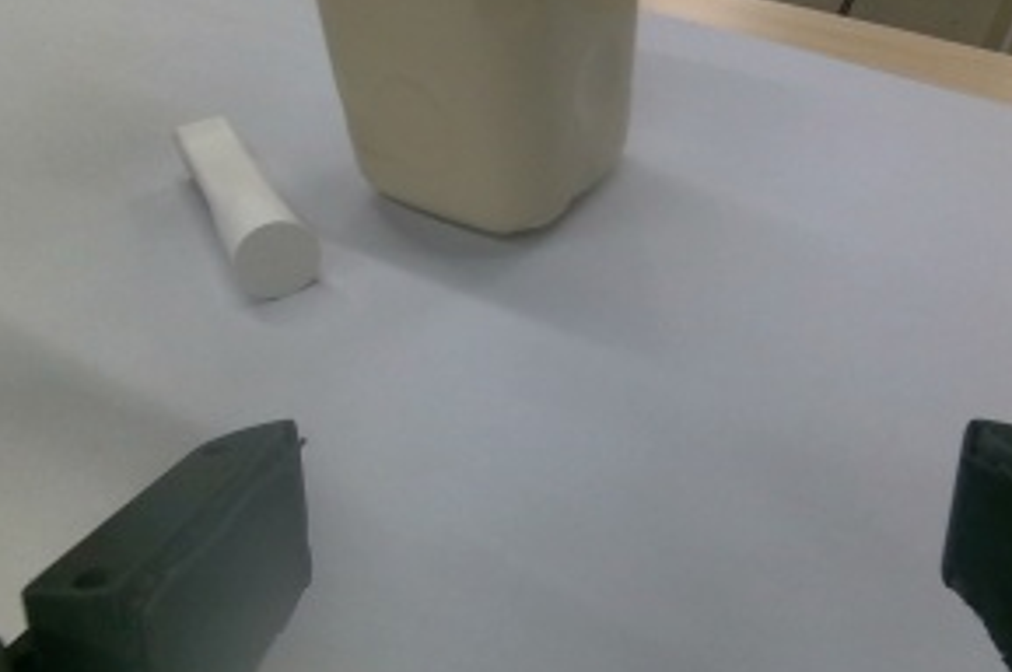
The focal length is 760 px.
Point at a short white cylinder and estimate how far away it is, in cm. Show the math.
Location: (246, 208)
Opposite edges: (212, 220), (276, 192)
Apparent size = √((276 − 212)² + (220 − 192)²) = 70 px
True size ≈ 2.2 cm
Depth = focal length × true size / apparent size = 760 × 2.2 / 70 = 23.9 cm
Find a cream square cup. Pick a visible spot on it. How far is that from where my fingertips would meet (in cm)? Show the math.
Where the fingertips would meet: at (619, 449), depth ≈ 11.2 cm
Cream square cup: at (477, 96), depth ≈ 21.5 cm
Forward = object depth − fingertip depth = 21.5 − 11.2 = 10.3 cm
Right of the fingertips ≈ -3.2 cm
Down from the fingertips ≈ -9.4 cm
Distance = √(forward² + right² + down²) = √(10.3² + (-3.2)² + (-9.4)²) = 14.3 cm
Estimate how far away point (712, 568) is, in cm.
17.7
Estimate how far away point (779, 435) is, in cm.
20.2
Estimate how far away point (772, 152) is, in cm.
29.4
